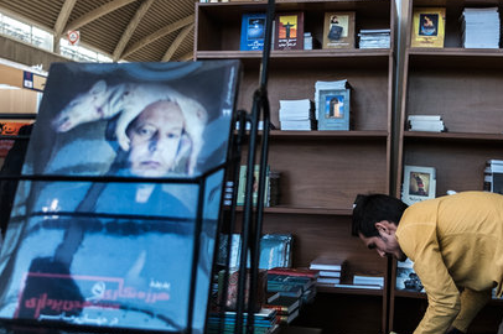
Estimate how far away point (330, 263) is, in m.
3.082
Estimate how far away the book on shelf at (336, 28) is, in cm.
297.3
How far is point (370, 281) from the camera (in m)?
2.980
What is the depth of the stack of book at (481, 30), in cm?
275.6
